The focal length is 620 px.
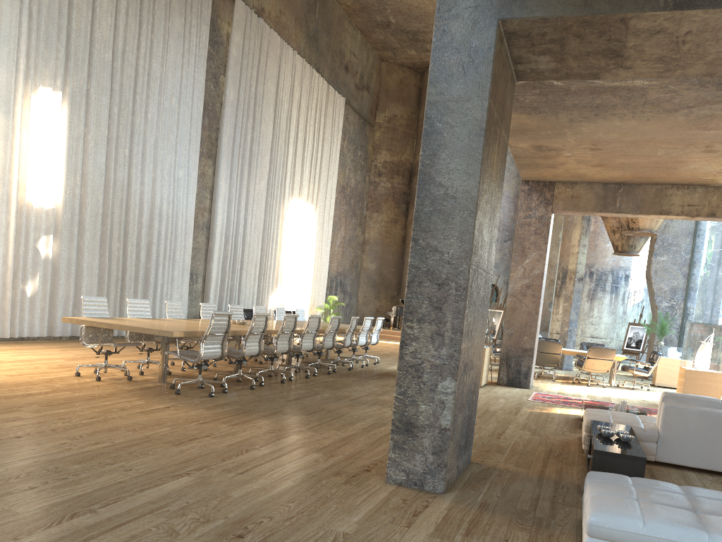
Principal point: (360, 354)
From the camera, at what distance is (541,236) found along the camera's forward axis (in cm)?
1147

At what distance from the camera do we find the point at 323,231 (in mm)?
22547

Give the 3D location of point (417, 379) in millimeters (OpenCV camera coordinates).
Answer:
(407, 175, 4443)

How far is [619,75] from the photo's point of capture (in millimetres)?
4847

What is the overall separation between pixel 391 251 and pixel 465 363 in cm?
2338

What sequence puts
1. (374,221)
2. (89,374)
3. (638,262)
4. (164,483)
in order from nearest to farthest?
(164,483), (89,374), (638,262), (374,221)

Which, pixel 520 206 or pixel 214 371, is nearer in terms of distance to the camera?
pixel 214 371

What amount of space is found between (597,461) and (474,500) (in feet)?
3.56

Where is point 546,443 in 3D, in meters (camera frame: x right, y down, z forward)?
(1.98, 0.95, 6.63)

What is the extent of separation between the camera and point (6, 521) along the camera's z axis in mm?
3163

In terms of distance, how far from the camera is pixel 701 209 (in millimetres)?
10560

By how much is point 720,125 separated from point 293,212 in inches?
563

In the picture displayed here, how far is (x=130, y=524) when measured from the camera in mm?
3299

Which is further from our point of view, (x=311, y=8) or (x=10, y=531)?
(x=311, y=8)

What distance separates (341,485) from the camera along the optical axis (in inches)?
172

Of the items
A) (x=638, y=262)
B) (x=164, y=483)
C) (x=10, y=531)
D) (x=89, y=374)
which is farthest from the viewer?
(x=638, y=262)

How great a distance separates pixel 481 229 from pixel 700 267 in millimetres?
22744

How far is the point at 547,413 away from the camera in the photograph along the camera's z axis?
348 inches

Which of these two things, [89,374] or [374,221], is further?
[374,221]

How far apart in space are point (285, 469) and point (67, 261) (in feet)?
29.4

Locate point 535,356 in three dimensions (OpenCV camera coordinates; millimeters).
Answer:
(3393, 36, 12047)

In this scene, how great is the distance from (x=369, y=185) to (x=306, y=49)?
25.1 feet

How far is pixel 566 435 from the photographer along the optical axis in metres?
7.26
